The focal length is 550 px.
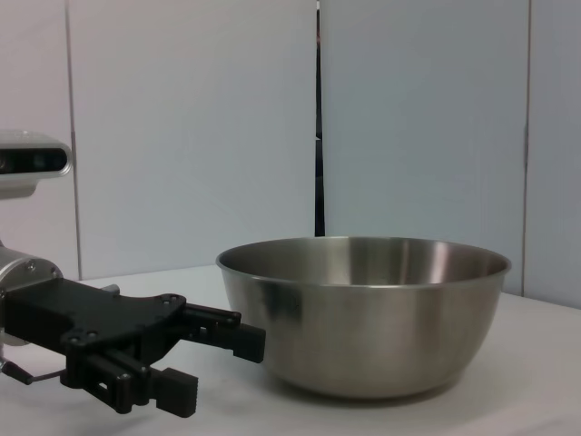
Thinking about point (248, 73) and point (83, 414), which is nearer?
point (83, 414)

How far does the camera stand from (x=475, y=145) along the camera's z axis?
72.4cm

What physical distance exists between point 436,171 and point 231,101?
0.341 m

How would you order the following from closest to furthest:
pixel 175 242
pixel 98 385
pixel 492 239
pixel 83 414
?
pixel 98 385
pixel 83 414
pixel 492 239
pixel 175 242

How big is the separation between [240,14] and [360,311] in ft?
2.176

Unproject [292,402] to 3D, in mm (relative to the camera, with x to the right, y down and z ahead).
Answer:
(-3, 133, 399)

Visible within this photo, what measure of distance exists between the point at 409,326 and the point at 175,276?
0.533m

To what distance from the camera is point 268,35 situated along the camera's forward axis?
904mm

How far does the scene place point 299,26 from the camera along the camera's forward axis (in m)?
0.934

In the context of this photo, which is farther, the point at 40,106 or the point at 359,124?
the point at 359,124

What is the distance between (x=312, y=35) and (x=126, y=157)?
0.384 m

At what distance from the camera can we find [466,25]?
0.713 meters

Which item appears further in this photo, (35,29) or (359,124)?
(359,124)

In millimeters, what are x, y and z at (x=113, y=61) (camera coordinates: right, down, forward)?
(-258, -223, 782)

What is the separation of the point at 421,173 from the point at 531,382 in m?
0.424

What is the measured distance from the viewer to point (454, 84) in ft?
2.428

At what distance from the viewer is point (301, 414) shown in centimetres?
38.2

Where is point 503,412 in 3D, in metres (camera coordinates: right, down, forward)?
(0.142, 0.133, 0.380)

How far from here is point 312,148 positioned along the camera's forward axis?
981 mm

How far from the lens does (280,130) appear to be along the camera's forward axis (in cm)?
94.0

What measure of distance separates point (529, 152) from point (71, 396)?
552 millimetres

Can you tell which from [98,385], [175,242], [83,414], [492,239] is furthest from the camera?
[175,242]

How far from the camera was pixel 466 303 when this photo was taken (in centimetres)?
36.0
